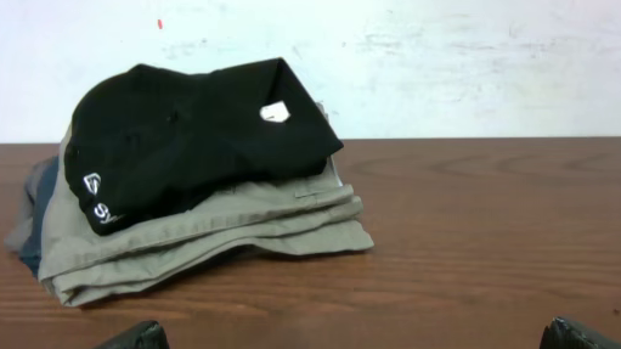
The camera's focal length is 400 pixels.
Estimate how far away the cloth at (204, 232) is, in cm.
33.1
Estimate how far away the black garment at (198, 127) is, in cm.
36.4
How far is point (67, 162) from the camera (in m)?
0.33
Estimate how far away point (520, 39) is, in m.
0.55
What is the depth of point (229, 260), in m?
0.37
